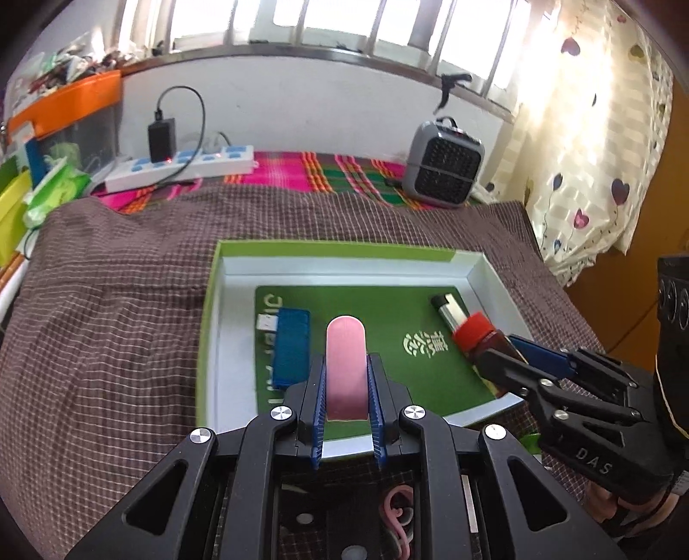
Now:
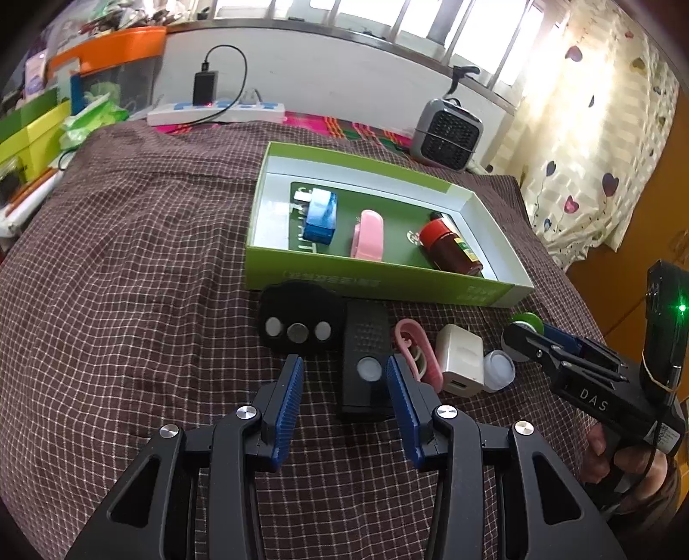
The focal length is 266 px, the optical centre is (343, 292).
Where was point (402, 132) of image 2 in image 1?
[392, 158]
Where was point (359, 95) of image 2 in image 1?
[339, 122]
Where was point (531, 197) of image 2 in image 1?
[538, 217]
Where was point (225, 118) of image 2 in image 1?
[188, 175]
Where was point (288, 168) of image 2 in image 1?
[251, 267]
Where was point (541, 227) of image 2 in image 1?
[551, 249]
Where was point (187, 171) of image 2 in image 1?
[136, 283]
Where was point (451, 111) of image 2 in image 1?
[447, 136]
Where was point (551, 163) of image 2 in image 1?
[558, 175]
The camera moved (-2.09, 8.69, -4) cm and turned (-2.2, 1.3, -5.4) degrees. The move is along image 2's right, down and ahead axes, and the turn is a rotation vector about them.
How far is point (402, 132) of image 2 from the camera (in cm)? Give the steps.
Match in image 1: (392, 158)
Lens distortion: too large to triangulate
Depth by eye ≈ 55.0 cm
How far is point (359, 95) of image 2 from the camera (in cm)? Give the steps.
Match in image 1: (339, 122)
Lens distortion: too large to triangulate
Depth by eye ≈ 47.9 cm
